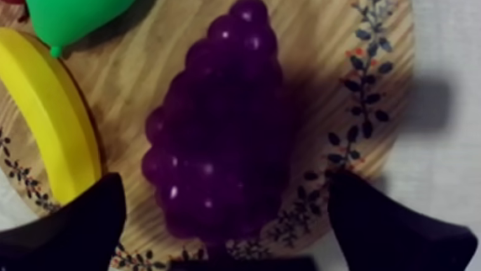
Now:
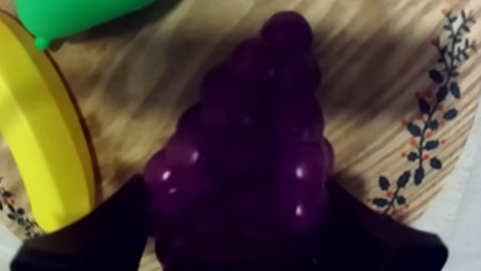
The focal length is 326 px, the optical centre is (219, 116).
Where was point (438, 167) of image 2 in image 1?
[385, 119]
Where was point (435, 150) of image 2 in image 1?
[378, 103]
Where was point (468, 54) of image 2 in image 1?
[391, 10]
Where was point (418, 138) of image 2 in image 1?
[358, 93]
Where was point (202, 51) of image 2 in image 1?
[169, 45]
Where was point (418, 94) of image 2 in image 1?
[349, 53]
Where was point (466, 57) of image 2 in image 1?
[389, 13]
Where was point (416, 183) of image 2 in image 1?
[366, 136]
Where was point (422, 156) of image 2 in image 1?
[366, 110]
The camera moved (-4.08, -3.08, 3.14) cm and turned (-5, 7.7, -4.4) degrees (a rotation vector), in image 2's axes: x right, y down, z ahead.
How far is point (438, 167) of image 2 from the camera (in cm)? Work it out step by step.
Same point in image 1: (385, 119)
Lens distortion: too large to triangulate
Estimated depth ≈ 12.8 cm
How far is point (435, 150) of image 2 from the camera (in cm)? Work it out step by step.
Same point in image 1: (378, 103)
Lens distortion: too large to triangulate
Estimated depth ≈ 12.7 cm
